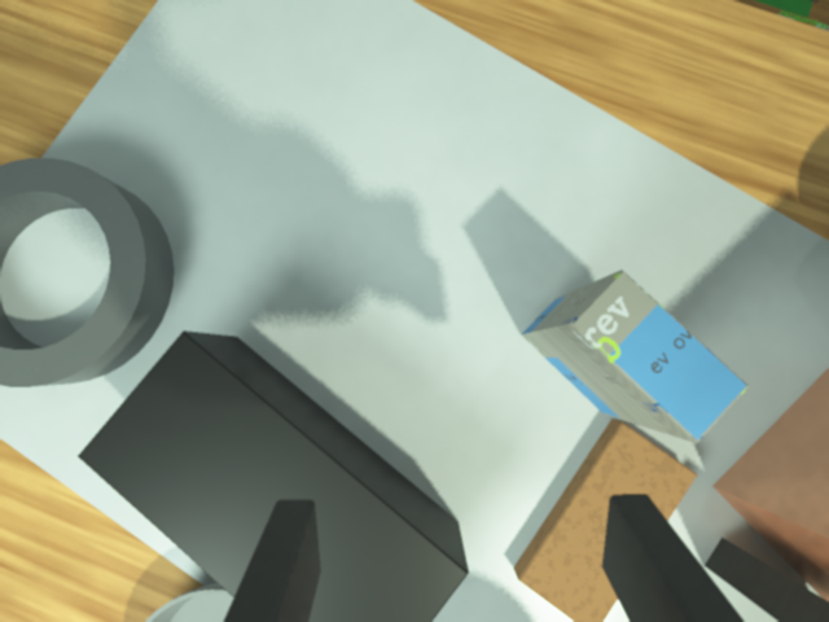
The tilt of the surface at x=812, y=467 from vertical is 0 deg.
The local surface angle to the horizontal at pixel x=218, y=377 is 0 deg.
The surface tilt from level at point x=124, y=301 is 0 deg.
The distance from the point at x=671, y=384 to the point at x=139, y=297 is 22.3 cm.
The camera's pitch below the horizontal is 84 deg.
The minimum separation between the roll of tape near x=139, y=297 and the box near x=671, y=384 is 18.1 cm.
